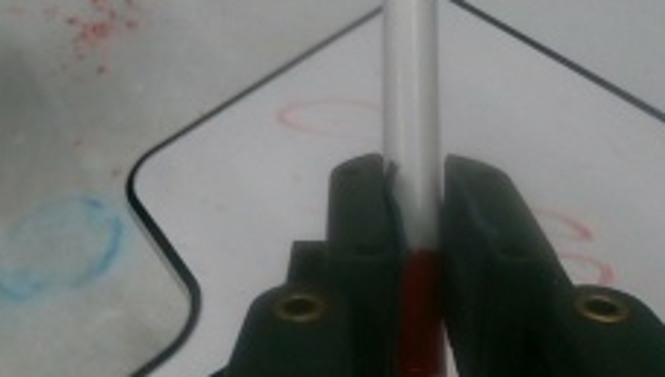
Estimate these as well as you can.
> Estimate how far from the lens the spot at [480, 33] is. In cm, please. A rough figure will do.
26 cm
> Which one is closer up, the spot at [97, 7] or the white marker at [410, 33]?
the white marker at [410, 33]
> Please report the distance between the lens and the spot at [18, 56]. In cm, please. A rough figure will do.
31 cm
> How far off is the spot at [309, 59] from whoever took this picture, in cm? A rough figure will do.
27 cm
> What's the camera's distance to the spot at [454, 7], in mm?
271 mm
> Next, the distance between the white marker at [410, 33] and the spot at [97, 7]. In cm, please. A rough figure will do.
27 cm
